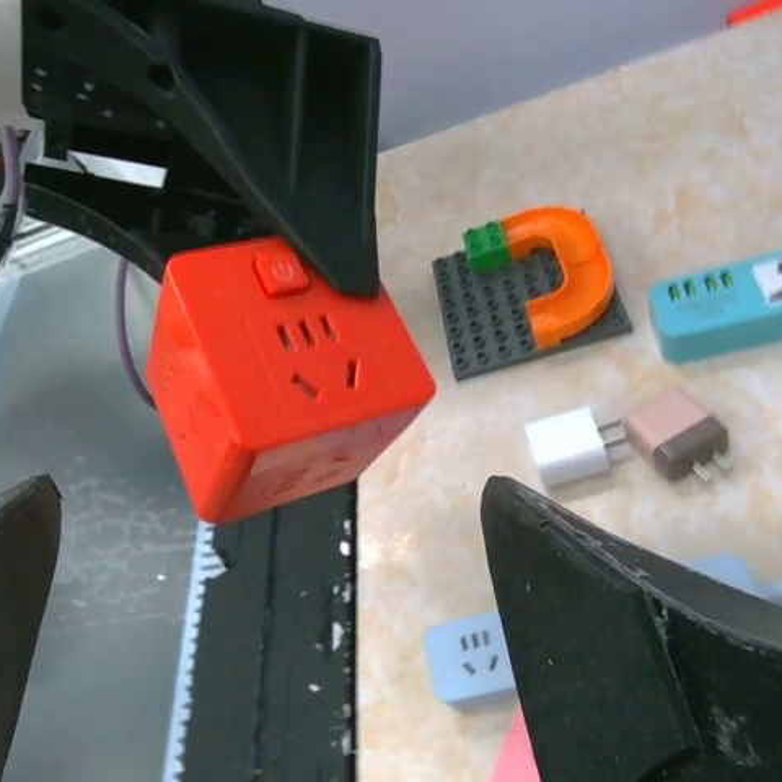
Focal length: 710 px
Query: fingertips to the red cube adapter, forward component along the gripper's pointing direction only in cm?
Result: 3.8
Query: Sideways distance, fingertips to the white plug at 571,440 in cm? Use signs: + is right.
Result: 18.0
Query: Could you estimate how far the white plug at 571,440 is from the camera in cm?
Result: 44.1
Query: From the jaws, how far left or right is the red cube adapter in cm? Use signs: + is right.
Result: 0.3
